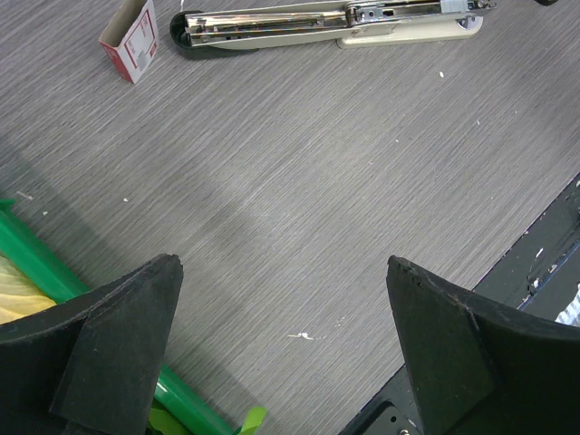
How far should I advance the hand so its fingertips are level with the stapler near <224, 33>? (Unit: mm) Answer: 190 millimeters
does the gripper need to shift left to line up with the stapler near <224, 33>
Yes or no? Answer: yes
